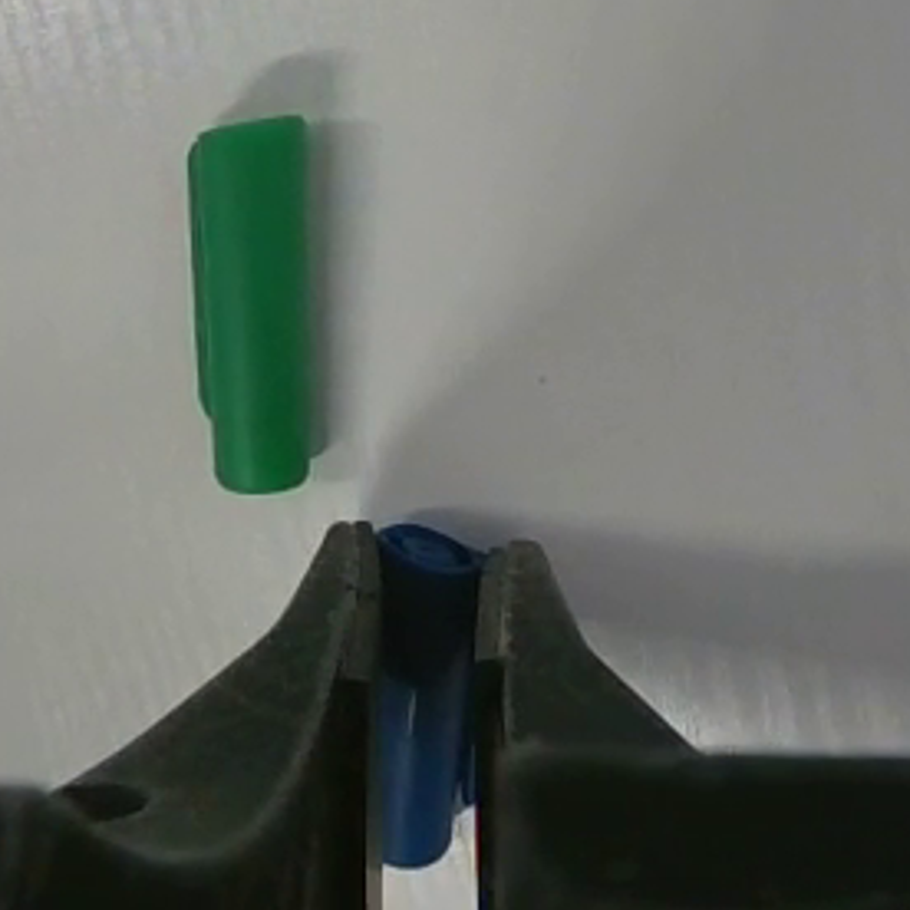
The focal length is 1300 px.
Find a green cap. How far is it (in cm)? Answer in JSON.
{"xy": [242, 166], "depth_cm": 13.5}
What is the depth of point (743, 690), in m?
0.149
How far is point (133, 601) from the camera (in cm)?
16.4
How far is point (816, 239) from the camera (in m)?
0.133
